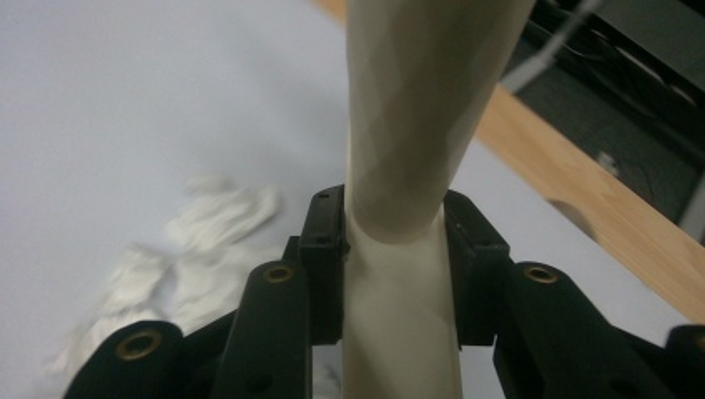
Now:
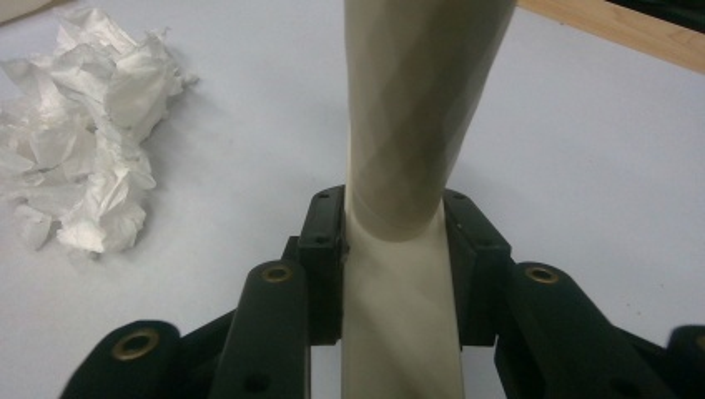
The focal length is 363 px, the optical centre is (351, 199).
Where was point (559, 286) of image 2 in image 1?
on the gripper
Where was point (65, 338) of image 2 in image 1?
out of view
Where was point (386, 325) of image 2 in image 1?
moved
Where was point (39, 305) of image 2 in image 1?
out of view
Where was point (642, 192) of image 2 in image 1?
out of view
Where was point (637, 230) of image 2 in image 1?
out of view
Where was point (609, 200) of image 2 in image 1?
out of view
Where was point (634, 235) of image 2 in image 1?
out of view
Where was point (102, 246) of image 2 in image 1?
out of view
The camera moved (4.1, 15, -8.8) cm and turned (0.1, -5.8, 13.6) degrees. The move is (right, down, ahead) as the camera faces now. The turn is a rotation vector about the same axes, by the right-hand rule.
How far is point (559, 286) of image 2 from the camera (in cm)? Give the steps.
In image 1: it moves with the camera, so can't triangulate
Depth by eye ≈ 6.7 cm
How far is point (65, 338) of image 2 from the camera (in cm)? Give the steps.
In image 1: out of view, so can't triangulate
Depth by eye ≈ 15.9 cm
